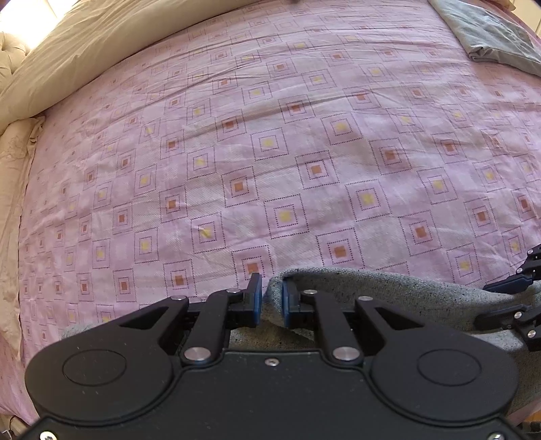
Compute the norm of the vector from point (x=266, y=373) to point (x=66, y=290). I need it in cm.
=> I'd say 39.5 cm.
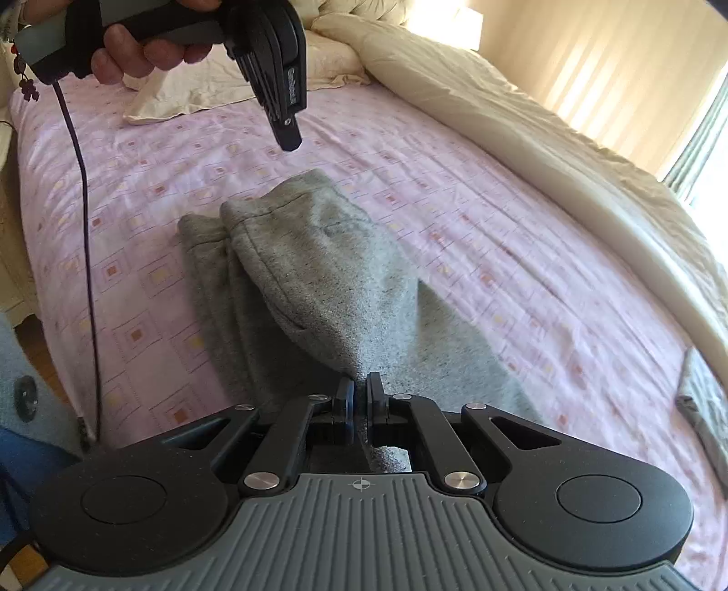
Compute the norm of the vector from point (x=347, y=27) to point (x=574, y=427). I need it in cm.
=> I'd say 115.8 cm.
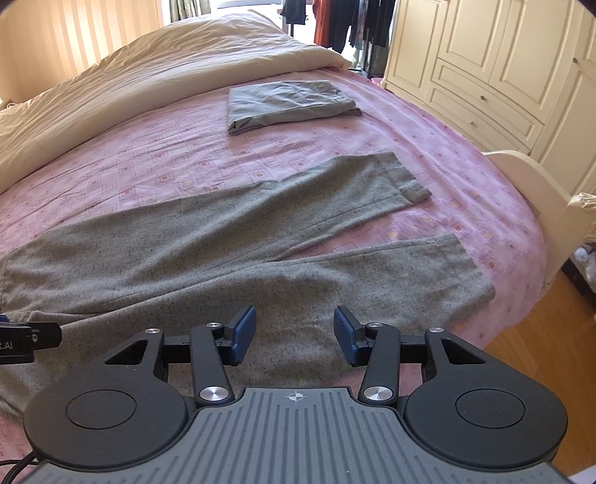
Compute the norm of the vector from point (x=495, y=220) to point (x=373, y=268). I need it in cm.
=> I'd say 30.3 cm.
